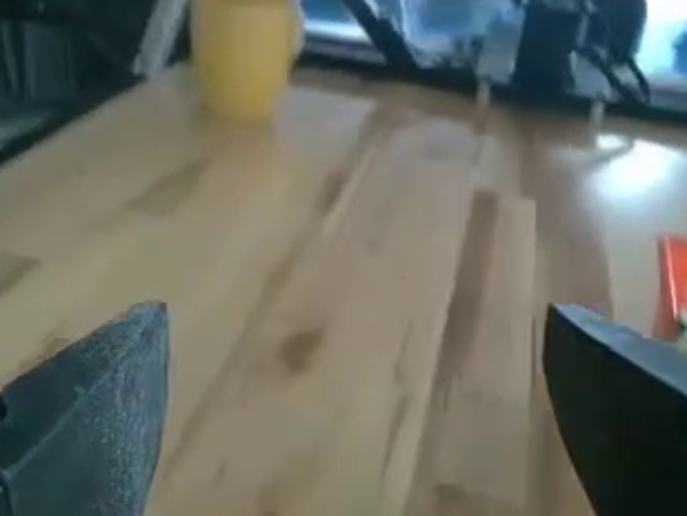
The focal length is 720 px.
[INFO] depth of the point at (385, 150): 573 millimetres
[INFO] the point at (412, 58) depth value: 717 millimetres
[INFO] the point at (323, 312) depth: 380 millimetres
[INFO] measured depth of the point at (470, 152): 587 millimetres
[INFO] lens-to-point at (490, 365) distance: 359 millimetres
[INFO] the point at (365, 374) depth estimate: 343 millimetres
